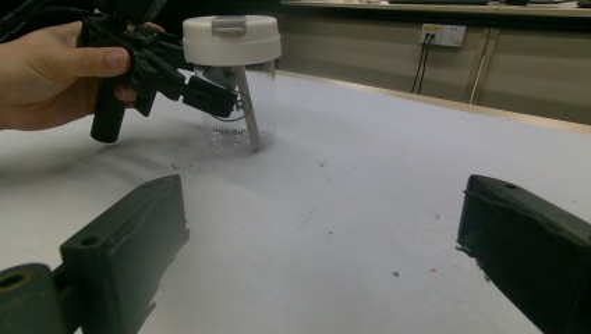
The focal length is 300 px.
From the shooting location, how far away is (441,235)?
0.196 meters

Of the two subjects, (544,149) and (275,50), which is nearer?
(275,50)

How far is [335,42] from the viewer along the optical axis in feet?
5.058

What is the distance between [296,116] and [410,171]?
0.163 m

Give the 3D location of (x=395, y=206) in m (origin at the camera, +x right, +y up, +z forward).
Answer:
(0.073, -0.029, 0.222)

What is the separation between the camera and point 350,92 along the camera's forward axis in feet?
1.502

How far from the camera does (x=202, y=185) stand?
244 mm

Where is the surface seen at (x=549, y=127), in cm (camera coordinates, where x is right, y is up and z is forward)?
(29.9, 4.6, 35.2)

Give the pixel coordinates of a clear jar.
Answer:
(233, 138)

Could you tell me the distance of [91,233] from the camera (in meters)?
0.060

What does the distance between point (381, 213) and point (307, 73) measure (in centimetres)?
158.4

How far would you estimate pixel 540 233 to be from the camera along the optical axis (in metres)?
0.066

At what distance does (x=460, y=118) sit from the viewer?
37.0 centimetres

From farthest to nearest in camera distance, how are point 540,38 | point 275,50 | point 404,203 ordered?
point 540,38 → point 275,50 → point 404,203

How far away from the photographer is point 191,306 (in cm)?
15.1

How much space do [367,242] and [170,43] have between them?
0.819ft

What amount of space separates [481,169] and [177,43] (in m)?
0.309

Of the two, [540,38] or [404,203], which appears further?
[540,38]
